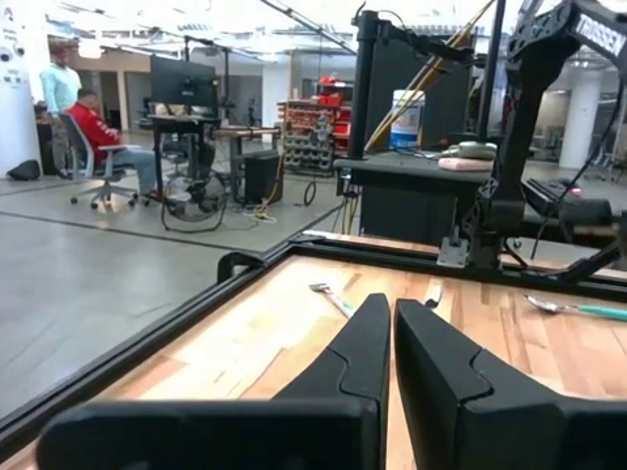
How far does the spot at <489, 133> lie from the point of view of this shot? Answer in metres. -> About 1.29 m
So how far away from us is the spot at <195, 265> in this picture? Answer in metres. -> About 2.76 m
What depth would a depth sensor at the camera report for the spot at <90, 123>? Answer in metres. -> About 3.79 m
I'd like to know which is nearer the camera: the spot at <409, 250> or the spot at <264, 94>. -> The spot at <409, 250>
